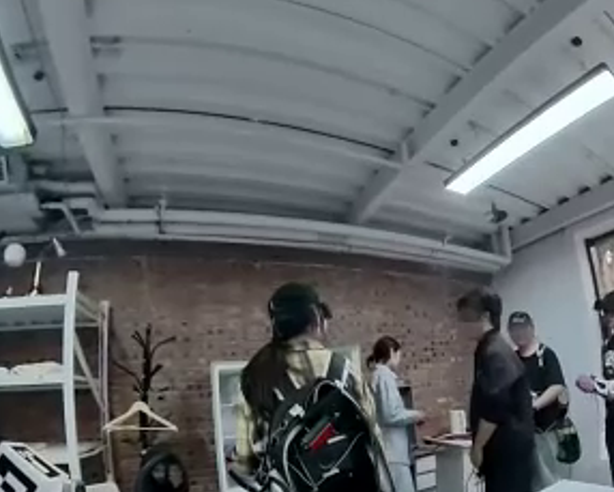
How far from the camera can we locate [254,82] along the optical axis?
1948 millimetres

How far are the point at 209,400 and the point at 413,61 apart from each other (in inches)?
103.41

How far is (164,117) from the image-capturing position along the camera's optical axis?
211.0 cm

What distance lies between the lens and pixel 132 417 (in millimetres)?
1793

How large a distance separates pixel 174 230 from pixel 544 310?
365.5 centimetres

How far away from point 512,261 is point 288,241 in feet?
8.723

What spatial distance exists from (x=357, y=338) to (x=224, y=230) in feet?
4.808

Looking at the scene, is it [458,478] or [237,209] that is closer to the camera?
[458,478]

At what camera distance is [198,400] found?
2296mm

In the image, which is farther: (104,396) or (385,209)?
(385,209)

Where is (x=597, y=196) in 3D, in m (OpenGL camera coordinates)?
(2.651, 0.687, -2.459)

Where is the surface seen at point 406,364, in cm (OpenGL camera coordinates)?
(95.5, -110.8, -287.8)

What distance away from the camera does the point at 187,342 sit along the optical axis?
8.125ft

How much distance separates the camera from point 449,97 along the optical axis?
188.5cm

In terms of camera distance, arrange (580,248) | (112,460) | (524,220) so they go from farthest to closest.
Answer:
(524,220) > (580,248) > (112,460)

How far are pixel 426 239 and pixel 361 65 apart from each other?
1.687m

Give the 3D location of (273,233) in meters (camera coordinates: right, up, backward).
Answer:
(-0.266, 0.105, -2.725)

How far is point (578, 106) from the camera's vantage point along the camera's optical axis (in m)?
1.366

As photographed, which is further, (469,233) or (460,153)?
(469,233)

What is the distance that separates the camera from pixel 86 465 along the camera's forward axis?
71.67 inches

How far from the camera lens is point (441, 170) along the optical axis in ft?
8.608

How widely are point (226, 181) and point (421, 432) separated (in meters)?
2.877

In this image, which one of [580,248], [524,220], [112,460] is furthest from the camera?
[524,220]
